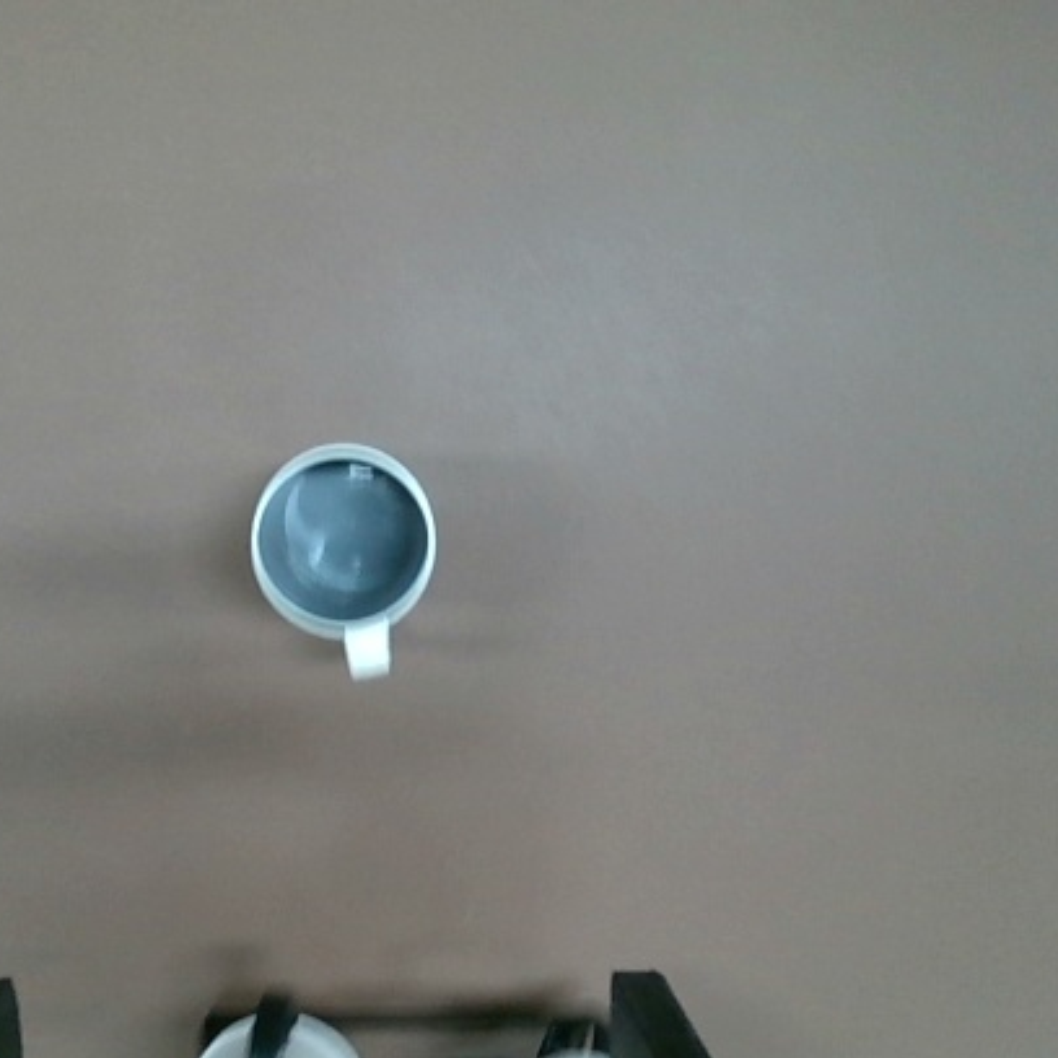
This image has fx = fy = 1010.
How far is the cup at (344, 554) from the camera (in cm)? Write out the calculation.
Physical size ≈ 9.1 cm
Edges: (255, 515), (424, 589)
Size in the image = sqrt((424 - 255)^2 + (589 - 515)^2) = 184 px
Distance from the camera = focal length * physical size / size in the image = 1010 * 9.1 / 184 = 50.0 cm
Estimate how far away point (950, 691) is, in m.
0.548
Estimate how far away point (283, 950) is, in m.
0.589
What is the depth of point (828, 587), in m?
0.539
